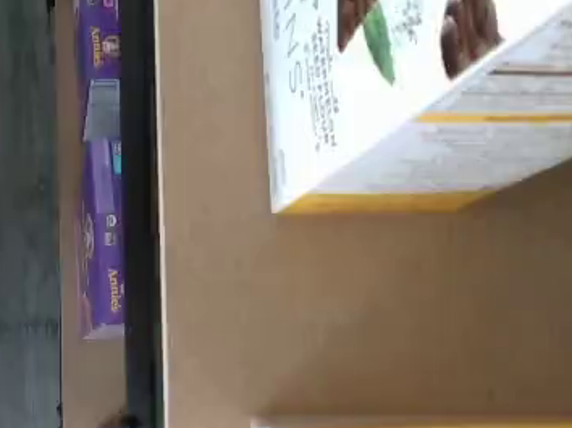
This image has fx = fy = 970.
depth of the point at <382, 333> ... 26.1 centimeters.
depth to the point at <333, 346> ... 25.7 centimeters.
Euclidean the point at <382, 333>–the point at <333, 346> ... 1.4 centimeters.
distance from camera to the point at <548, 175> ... 28.2 centimeters.
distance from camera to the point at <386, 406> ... 25.8 centimeters.
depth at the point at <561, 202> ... 28.1 centimeters.
